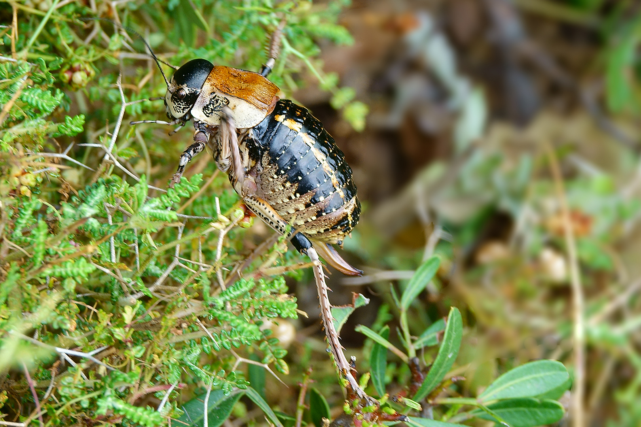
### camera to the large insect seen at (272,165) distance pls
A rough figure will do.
Roughly 15 centimeters from the viewpoint.

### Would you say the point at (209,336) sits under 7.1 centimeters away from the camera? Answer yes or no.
No.

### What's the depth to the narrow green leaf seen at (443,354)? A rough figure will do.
About 14 centimeters.

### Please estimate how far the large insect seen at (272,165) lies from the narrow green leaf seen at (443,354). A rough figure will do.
Around 6 centimeters, point to point.

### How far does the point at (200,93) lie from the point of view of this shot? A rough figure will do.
The depth is 15 centimeters.

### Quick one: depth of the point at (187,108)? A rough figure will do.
That's 15 centimeters.

